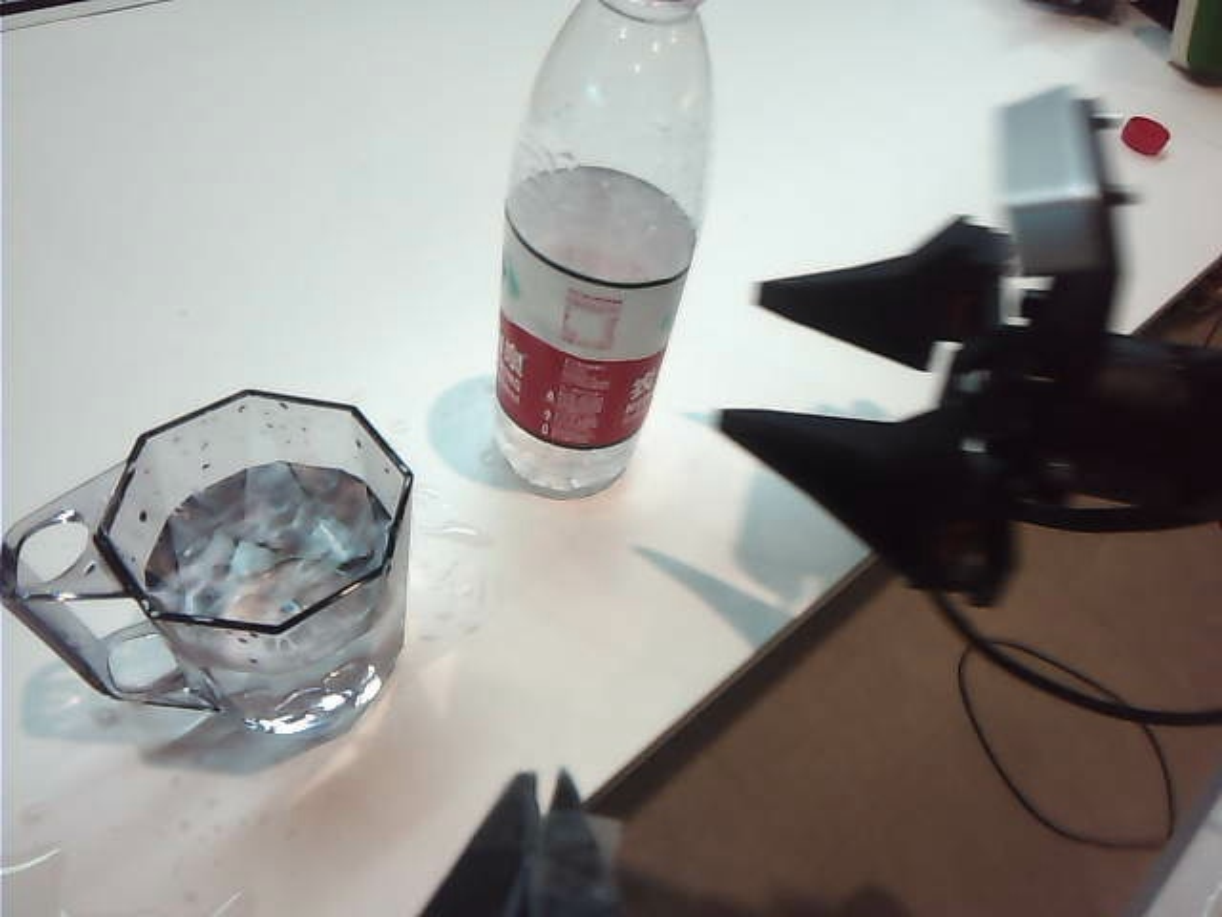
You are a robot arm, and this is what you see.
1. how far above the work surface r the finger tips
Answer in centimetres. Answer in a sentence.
The tips are 21.8 cm up.
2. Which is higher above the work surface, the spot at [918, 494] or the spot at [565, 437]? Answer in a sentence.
It's the spot at [918, 494].
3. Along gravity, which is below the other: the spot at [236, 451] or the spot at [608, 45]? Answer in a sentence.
The spot at [236, 451] is lower.
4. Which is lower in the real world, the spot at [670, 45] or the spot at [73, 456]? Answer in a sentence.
The spot at [73, 456] is lower.
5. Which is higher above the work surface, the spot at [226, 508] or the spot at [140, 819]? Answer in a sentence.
It's the spot at [226, 508].
